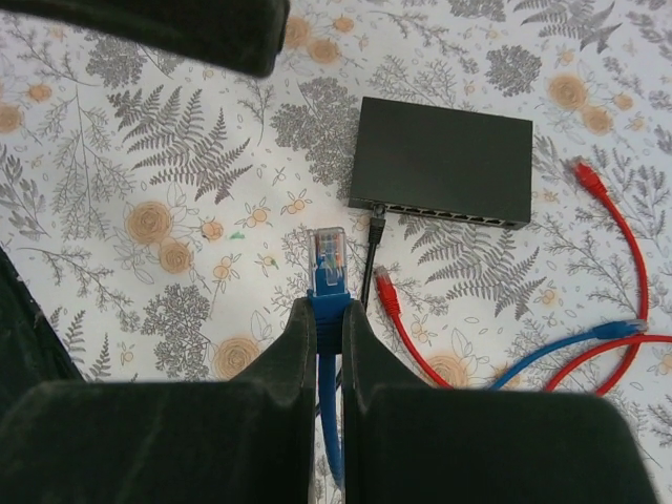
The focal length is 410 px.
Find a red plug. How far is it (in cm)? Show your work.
Position in the image: (589, 179)
Opposite edges: (576, 166), (606, 196)
Apparent size = sqrt((606 - 576)^2 + (196 - 166)^2) = 42 px
Real size ≈ 3.9 cm
Distance = focal length * real size / apparent size = 410 * 3.9 / 42 = 38.1 cm
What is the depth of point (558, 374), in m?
0.342
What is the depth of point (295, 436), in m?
0.052
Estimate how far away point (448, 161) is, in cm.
36.5
